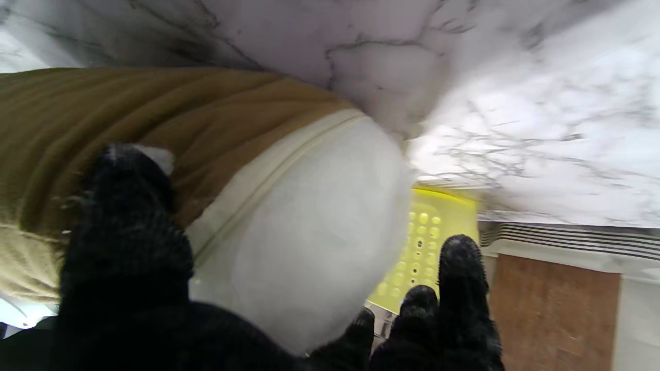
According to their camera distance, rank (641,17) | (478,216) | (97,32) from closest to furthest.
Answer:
(641,17) → (97,32) → (478,216)

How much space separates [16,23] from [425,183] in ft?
1.433

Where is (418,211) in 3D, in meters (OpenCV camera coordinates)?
(0.132, 0.020, 0.392)

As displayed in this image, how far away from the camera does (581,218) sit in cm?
37.0

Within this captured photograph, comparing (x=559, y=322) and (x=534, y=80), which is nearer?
(x=534, y=80)

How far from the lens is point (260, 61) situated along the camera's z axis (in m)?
0.202

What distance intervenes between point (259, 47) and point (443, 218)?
316 millimetres

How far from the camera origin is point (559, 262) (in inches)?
17.10

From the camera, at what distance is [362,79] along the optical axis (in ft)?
0.641

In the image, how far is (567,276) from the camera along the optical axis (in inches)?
16.59

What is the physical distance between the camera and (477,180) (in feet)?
1.078

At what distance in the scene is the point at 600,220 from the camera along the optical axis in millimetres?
360

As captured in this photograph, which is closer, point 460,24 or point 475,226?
point 460,24

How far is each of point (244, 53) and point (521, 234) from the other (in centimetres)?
51.7

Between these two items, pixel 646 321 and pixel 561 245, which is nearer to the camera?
pixel 646 321

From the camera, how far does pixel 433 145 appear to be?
0.881ft

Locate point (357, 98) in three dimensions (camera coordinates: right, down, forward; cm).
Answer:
(2.6, -7.7, 22.0)

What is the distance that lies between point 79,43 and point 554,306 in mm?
656

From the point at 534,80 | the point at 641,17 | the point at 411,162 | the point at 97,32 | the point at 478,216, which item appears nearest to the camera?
the point at 641,17

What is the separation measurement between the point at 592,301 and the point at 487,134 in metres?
0.359

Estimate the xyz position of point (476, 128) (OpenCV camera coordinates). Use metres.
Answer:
(0.121, -0.055, 0.223)

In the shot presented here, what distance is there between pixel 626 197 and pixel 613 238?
0.170m

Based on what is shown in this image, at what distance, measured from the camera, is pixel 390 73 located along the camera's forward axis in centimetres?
18.4
